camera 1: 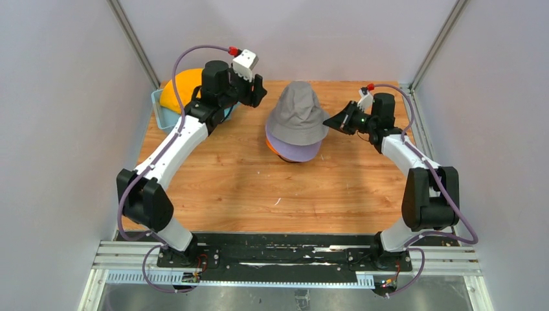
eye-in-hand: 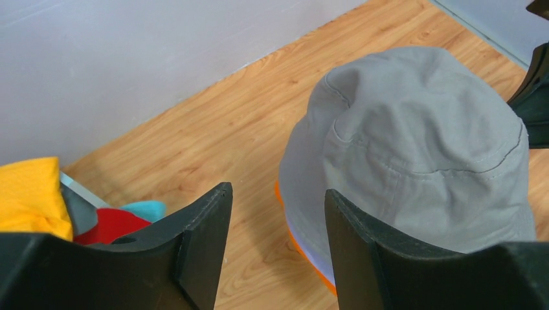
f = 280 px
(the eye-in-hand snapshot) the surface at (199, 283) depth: 3.6 inches
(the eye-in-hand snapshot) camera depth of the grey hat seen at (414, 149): 7.2 inches
